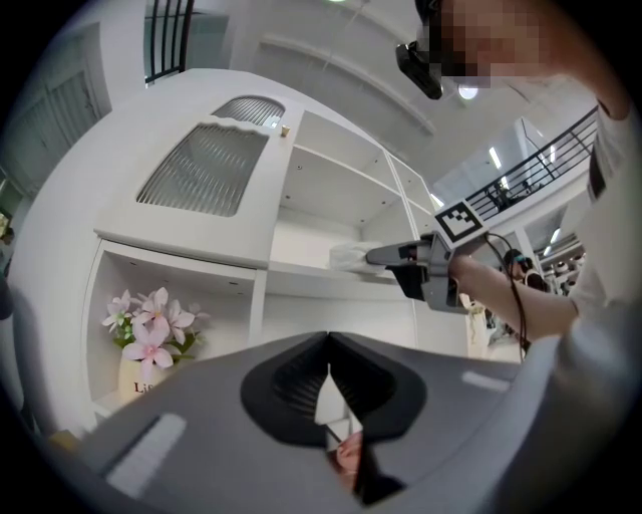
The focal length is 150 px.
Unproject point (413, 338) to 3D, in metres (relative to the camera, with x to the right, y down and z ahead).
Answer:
(0.421, 0.386, 0.594)

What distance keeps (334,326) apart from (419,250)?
359 millimetres

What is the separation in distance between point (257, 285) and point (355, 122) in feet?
17.423

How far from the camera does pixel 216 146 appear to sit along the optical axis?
0.227m

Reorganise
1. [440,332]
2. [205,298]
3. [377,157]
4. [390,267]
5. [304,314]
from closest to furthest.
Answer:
[390,267]
[205,298]
[304,314]
[440,332]
[377,157]

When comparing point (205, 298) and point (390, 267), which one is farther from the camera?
point (205, 298)

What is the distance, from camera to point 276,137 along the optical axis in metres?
0.293

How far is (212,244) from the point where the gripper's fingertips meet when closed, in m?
0.179

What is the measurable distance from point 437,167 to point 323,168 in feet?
20.752

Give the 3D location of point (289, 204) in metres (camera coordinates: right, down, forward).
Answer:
(-0.124, -0.189, 0.526)

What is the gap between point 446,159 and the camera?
3802 millimetres

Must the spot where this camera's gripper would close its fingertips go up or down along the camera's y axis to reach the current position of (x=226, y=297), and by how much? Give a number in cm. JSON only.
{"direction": "down", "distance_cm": 5.4}

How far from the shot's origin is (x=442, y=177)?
4.437m

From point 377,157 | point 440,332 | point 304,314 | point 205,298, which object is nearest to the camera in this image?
point 205,298

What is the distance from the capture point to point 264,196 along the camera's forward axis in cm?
22.7

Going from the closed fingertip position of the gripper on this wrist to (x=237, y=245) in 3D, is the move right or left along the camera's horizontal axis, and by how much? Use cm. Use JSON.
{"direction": "left", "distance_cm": 12.3}

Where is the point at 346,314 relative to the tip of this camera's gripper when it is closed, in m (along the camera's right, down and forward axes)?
(0.070, 0.145, 0.380)

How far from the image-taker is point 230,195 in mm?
206

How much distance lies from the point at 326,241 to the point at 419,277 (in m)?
0.379

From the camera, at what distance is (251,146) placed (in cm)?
26.1

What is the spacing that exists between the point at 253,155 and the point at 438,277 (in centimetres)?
39.0

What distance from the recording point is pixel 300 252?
0.507m

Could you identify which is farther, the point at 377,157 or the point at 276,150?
the point at 377,157

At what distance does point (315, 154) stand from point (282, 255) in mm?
313

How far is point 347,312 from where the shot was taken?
0.494 meters

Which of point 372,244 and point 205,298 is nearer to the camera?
point 372,244

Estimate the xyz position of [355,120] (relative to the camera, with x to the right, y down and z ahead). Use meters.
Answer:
(0.938, -3.964, 3.509)
